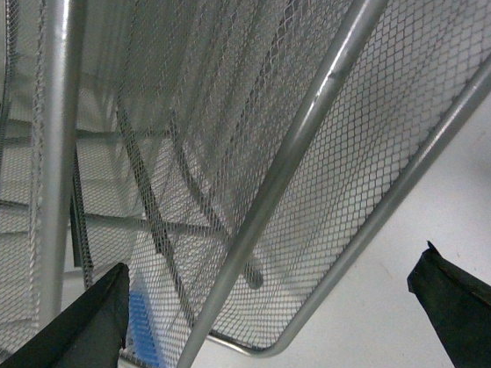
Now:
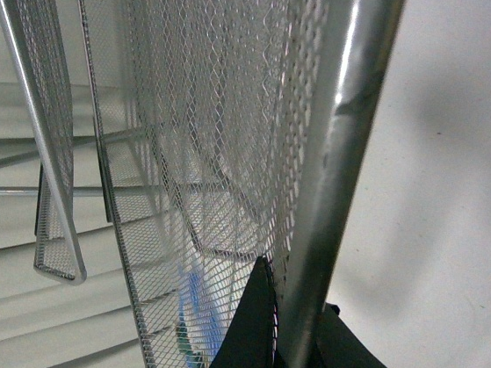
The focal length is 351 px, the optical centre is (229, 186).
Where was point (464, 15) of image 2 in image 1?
out of view
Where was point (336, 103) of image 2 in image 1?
moved
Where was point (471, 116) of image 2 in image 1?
out of view
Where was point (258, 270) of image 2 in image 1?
on the gripper
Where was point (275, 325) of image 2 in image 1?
on the gripper
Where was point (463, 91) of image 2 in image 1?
out of view
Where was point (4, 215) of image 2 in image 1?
out of view
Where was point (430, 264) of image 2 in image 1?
out of view
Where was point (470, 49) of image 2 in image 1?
out of view
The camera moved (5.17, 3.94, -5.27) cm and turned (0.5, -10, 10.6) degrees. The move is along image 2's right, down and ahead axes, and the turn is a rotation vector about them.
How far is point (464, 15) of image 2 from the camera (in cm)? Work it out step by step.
Same point in image 1: out of view, so can't triangulate
Depth by eye ≈ 12.9 cm
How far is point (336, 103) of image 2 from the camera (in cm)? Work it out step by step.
Same point in image 1: it moved, so can't triangulate
Depth by eye ≈ 5.2 cm
